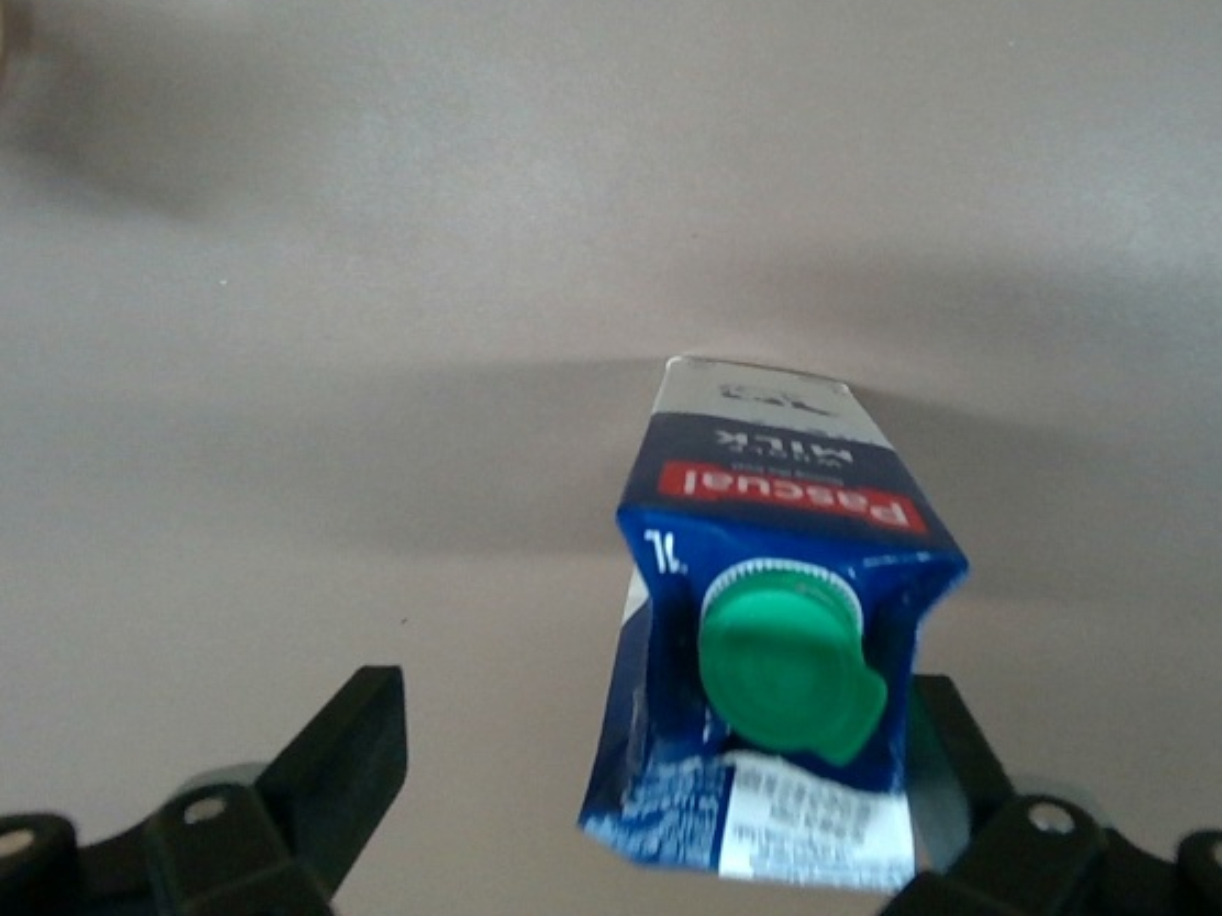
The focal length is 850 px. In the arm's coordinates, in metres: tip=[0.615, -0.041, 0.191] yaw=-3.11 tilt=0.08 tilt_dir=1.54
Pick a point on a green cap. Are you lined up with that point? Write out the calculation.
Green cap: pixel (787, 679)
Going straight down, the gripper lands at: (657, 715)
Gap right in the image ≈ 0.024 m
Gap up in the image ≈ 0.010 m
Image right, in the arm's axes = (cos(yaw), sin(yaw)) = (cos(-3.11), sin(-3.11)) = (-1.000, -0.032)
Image up, in the arm's axes = (-sin(yaw), cos(yaw)) = (0.032, -1.000)
Move = gap right × image right + gap up × image up = 0.024 × (-1.000, -0.032) + 0.010 × (0.032, -1.000) = (-0.024, -0.011) m
Target = tip + move = (0.615, -0.041) + (-0.024, -0.011) = (0.591, -0.052) m
Length of the move = √((-0.024)² + (-0.011)²) = 0.026 m
Lined up (within 0.02 m)? 0.026 ≥ 0.02, so no
